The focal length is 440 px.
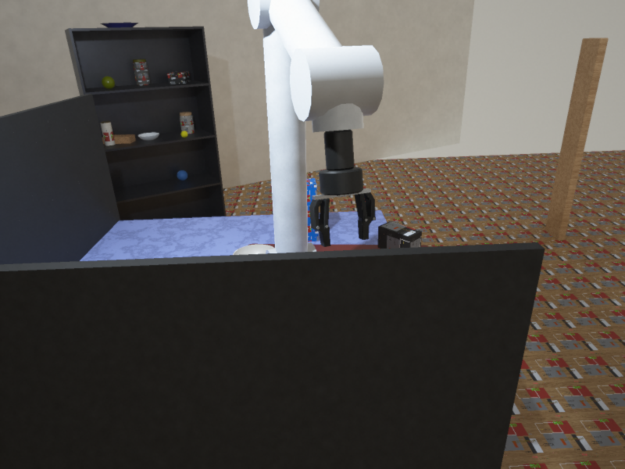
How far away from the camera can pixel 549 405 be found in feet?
6.10

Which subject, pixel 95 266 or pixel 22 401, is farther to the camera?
pixel 22 401

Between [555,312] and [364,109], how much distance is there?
2.30 metres

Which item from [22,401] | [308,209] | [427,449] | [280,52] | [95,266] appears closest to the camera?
[95,266]

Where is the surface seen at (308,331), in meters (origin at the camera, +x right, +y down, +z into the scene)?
(-0.006, 0.135, 0.618)

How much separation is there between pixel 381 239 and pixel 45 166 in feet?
3.30

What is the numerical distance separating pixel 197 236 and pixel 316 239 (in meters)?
0.42

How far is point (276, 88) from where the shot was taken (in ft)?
2.87

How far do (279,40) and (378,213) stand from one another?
3.212 feet

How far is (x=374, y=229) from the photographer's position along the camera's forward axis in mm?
1569

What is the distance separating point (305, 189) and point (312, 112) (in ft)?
1.18

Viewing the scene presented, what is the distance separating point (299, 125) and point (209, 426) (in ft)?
1.92

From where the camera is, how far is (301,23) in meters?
0.71

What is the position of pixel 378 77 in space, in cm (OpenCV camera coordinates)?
(9.6, -22.7, 64.0)

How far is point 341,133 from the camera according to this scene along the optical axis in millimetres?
668

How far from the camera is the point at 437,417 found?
0.69 meters

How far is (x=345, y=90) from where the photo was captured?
0.63 m

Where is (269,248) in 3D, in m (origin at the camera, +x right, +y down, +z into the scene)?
(-0.134, 0.042, 1.367)

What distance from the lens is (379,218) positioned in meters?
1.66

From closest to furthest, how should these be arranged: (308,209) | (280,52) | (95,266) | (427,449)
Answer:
1. (95,266)
2. (427,449)
3. (280,52)
4. (308,209)

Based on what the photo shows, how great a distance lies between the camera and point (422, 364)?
64.8 cm

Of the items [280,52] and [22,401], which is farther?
[280,52]
